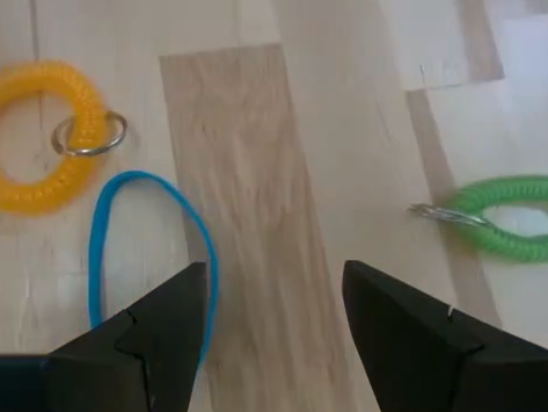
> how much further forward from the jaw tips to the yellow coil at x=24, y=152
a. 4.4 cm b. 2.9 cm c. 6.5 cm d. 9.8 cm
b
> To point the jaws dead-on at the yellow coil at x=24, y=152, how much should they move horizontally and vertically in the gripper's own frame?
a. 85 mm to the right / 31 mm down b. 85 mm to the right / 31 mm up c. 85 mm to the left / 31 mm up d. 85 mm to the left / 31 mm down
c
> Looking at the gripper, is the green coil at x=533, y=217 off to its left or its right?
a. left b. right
b
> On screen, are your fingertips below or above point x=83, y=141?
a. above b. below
b
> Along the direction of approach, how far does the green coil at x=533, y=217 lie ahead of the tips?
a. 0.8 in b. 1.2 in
b
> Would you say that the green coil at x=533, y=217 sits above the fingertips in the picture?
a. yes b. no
a
